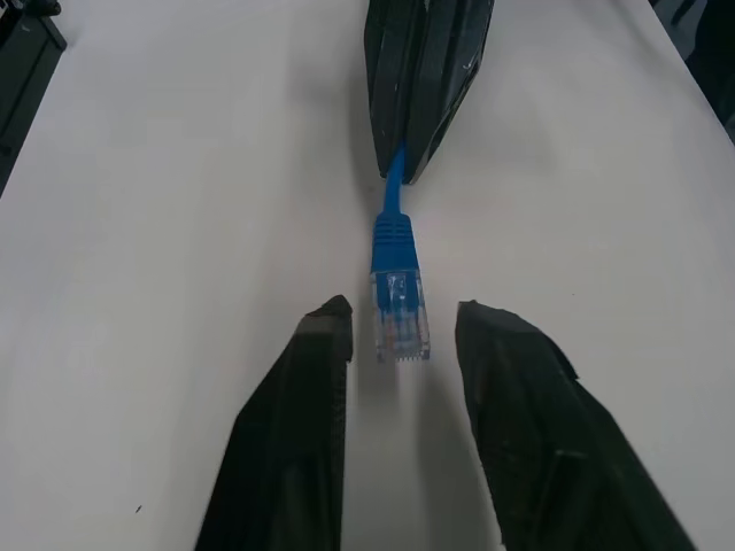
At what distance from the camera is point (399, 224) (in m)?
0.128

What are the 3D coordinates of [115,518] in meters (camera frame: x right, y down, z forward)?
(-0.067, 0.064, 0.118)

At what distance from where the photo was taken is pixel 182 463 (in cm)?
12.4

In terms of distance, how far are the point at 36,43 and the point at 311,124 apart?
157 mm

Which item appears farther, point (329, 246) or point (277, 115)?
point (277, 115)

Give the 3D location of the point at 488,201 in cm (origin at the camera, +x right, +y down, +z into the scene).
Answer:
(4.3, -2.7, 16.1)

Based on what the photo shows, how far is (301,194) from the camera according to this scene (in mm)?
171

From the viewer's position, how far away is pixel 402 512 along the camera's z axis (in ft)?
0.361

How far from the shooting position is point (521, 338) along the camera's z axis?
79 mm

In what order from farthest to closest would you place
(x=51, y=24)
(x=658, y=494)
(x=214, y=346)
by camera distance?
(x=51, y=24) → (x=214, y=346) → (x=658, y=494)

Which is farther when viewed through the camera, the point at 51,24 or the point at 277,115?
the point at 51,24

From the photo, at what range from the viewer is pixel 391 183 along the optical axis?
0.122m

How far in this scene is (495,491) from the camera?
0.083 meters

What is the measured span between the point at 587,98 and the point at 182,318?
0.184 meters

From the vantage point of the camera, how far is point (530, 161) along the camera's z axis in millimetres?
171

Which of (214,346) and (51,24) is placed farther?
(51,24)

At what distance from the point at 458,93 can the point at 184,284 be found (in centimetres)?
10.7

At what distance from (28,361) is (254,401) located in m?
0.119

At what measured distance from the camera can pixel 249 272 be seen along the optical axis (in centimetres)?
15.5

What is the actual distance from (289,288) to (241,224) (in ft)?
0.116

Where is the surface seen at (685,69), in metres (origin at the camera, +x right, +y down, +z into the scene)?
(0.141, -0.093, 0.199)

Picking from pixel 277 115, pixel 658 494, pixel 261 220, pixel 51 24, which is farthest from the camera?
pixel 51 24
